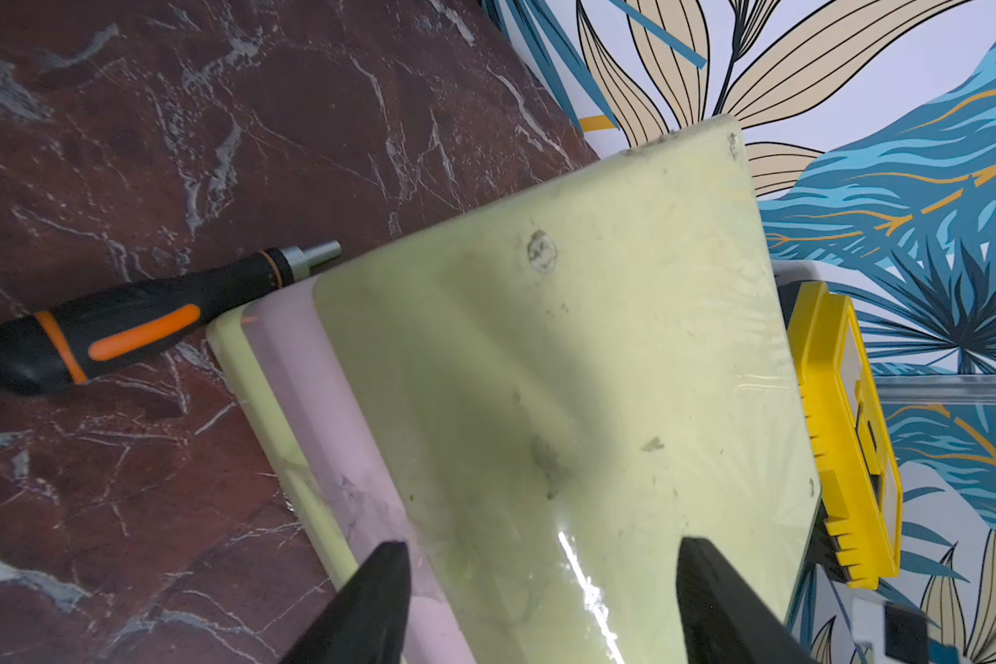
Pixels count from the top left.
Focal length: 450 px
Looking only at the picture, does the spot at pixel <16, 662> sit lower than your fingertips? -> yes
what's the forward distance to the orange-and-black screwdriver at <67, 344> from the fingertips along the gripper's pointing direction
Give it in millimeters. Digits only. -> 96
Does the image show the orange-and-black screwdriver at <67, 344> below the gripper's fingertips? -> no
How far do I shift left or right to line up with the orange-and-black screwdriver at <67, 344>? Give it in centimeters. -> left 19.6
